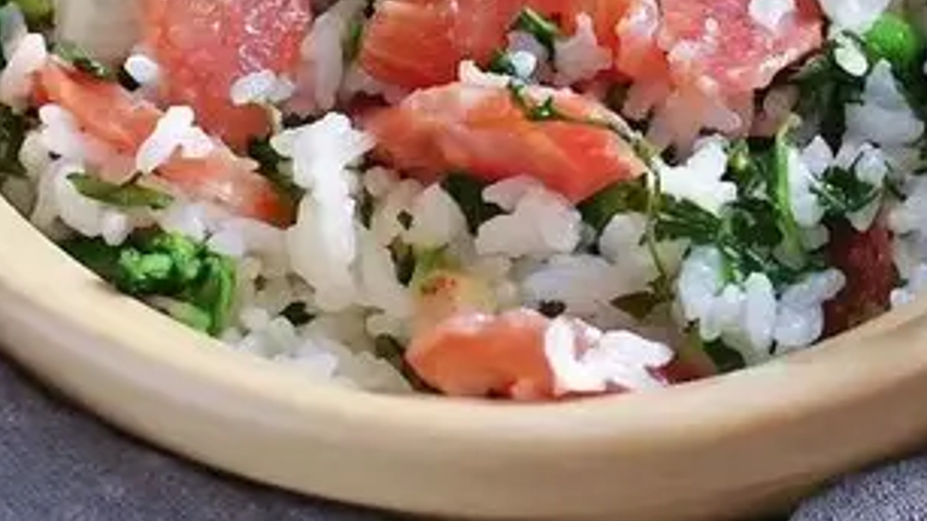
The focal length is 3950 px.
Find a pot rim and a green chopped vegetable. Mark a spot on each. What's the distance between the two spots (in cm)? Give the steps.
Pot rim: at (434, 425), depth ≈ 42.7 cm
Green chopped vegetable: at (168, 277), depth ≈ 45.1 cm
Difference in the image plane ≈ 3.5 cm
Depth difference = 45.1 − 42.7 = 2.4 cm
Total distance = √(difference in the image plane² + depth difference²) = √(3.5² + 2.4²) = 4.2 cm
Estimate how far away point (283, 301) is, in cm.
46.0
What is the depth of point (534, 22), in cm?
47.5
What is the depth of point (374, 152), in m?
0.471
